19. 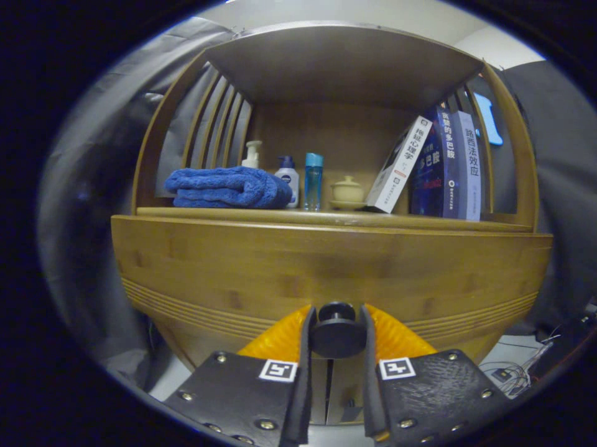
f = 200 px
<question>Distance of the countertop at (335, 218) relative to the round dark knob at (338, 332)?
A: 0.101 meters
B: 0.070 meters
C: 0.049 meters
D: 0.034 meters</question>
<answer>A: 0.101 meters</answer>
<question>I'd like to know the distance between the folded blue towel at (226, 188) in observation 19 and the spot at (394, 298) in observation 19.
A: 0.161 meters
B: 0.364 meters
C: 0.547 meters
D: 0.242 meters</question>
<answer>D: 0.242 meters</answer>
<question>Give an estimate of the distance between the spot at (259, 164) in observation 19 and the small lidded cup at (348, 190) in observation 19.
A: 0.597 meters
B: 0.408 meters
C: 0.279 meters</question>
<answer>C: 0.279 meters</answer>
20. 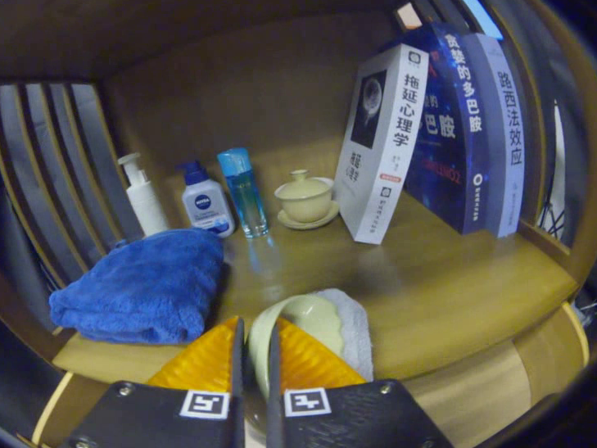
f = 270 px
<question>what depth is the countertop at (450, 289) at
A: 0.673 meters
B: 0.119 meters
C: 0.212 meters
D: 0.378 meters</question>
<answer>C: 0.212 meters</answer>
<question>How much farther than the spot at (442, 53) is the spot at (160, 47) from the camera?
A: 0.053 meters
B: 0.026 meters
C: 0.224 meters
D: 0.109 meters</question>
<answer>D: 0.109 meters</answer>
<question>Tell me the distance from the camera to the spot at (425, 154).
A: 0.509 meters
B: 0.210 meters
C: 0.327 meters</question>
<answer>C: 0.327 meters</answer>
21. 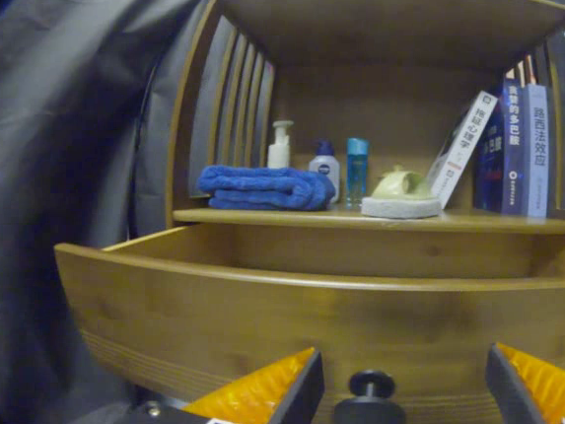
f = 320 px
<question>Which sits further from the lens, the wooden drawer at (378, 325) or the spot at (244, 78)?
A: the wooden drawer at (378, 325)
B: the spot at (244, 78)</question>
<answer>B: the spot at (244, 78)</answer>
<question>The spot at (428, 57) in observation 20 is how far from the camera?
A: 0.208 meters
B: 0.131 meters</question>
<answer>A: 0.208 meters</answer>
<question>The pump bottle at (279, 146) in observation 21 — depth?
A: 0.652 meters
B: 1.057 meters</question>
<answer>A: 0.652 meters</answer>
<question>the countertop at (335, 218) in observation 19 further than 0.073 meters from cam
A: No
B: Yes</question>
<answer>B: Yes</answer>
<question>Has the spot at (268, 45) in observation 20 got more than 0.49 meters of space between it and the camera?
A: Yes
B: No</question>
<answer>B: No</answer>
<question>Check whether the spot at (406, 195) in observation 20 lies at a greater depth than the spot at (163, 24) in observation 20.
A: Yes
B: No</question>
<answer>A: Yes</answer>
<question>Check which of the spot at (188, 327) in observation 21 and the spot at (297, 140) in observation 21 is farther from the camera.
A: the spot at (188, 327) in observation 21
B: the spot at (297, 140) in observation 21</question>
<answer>B: the spot at (297, 140) in observation 21</answer>
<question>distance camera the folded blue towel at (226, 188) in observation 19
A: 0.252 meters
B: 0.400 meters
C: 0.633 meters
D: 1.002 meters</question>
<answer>A: 0.252 meters</answer>
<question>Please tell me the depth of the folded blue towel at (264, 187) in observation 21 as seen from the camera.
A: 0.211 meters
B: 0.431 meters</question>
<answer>B: 0.431 meters</answer>
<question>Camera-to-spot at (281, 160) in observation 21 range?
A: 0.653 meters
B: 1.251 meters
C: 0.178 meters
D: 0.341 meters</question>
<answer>A: 0.653 meters</answer>
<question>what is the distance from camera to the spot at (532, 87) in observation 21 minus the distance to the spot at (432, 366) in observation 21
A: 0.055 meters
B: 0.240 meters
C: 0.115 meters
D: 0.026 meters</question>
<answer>B: 0.240 meters</answer>
